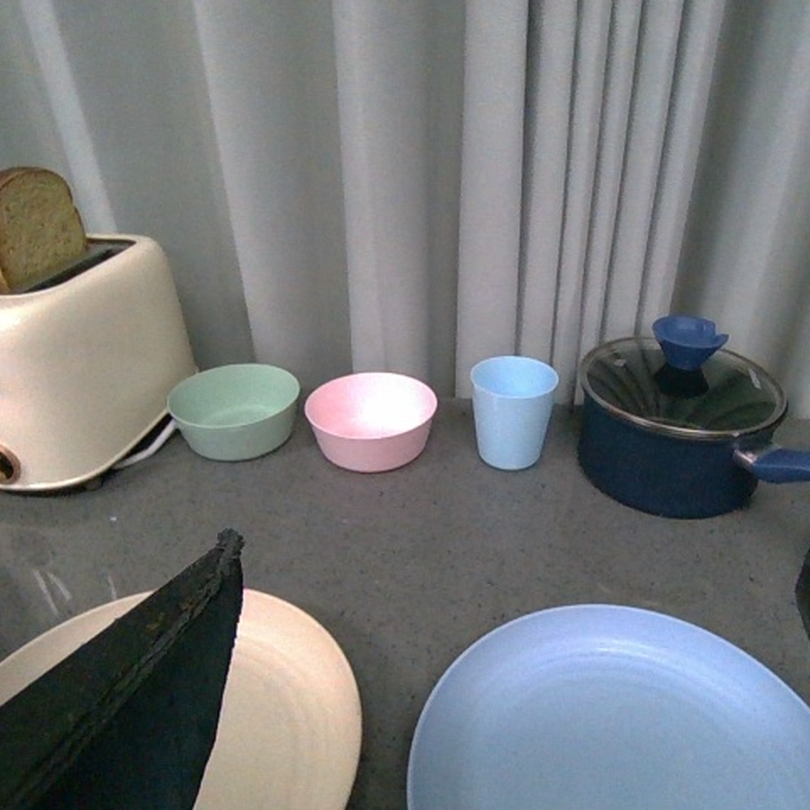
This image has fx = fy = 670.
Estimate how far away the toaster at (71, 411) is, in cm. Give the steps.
True size ≈ 15.5 cm
Opposite edges: (33, 289), (93, 478)
Size in pixels = √((93 - 33)² + (478 - 289)²) = 198 px
Distance from the camera = focal length × true size / size in pixels = 670 × 15.5 / 198 = 52.4 cm
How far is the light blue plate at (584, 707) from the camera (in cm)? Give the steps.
True size ≈ 21.2 cm
Opposite edges: (426, 707), (807, 707)
Size in pixels = 807 - 426 = 381 px
Distance from the camera = focal length × true size / size in pixels = 670 × 21.2 / 381 = 37.3 cm
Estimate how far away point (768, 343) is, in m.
0.66
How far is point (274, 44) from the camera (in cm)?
56.5
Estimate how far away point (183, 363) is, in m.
0.66
